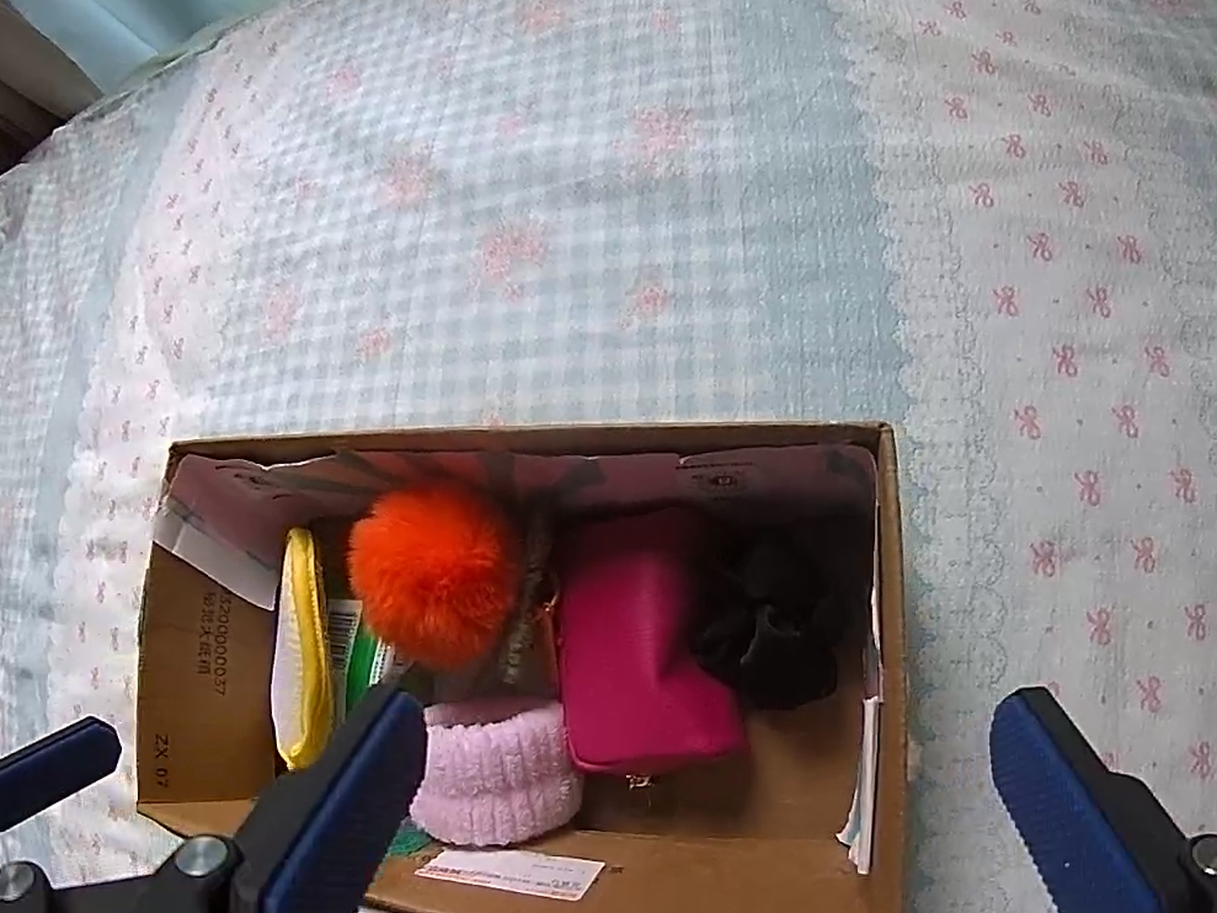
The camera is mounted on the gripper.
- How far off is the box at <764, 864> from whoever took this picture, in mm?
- It's about 256 mm away.
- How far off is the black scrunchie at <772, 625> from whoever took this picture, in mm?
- The depth is 267 mm.
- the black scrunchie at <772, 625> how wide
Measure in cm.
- 6.0 cm
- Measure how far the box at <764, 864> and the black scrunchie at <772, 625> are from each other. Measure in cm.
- Estimated: 9.1 cm.
